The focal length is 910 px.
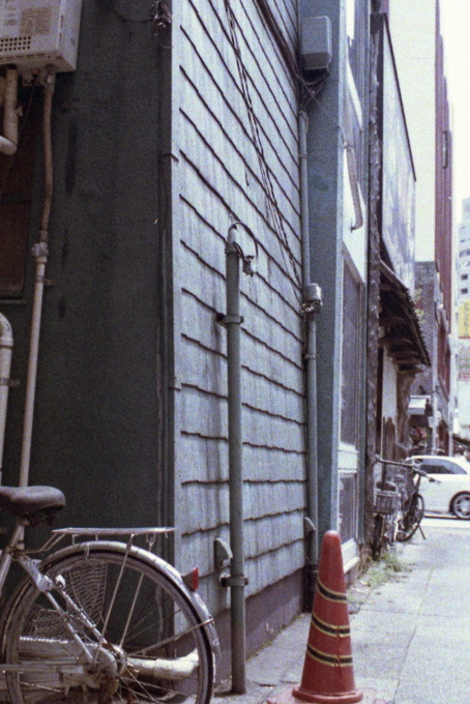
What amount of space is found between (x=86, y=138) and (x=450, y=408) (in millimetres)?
50251

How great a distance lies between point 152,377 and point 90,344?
0.33 meters

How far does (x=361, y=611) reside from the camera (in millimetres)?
7847

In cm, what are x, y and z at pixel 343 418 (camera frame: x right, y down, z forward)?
(113, 70, 955)

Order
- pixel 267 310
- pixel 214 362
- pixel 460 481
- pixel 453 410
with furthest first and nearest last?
pixel 453 410
pixel 460 481
pixel 267 310
pixel 214 362

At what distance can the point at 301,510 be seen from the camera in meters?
7.47

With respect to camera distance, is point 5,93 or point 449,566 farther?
point 449,566

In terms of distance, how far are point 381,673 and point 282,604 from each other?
1.20m

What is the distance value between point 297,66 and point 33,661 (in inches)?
252

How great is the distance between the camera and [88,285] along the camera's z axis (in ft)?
13.5

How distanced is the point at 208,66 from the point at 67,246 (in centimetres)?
153

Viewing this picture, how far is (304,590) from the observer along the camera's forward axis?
750 centimetres

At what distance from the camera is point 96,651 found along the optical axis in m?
3.32

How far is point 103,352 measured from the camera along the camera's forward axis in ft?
13.3

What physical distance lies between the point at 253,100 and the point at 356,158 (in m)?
4.78

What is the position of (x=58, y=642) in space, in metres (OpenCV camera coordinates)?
(-0.65, 1.07, 3.37)

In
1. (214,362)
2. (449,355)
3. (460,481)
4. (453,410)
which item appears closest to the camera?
(214,362)

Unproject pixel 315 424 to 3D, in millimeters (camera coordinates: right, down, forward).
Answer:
(680, 617, 7725)

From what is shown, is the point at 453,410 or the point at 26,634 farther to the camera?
the point at 453,410

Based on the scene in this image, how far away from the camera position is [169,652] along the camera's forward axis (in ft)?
12.4

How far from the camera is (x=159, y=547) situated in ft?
12.9

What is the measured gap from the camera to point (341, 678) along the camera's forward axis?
4.72 meters

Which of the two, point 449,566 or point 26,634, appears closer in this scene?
point 26,634
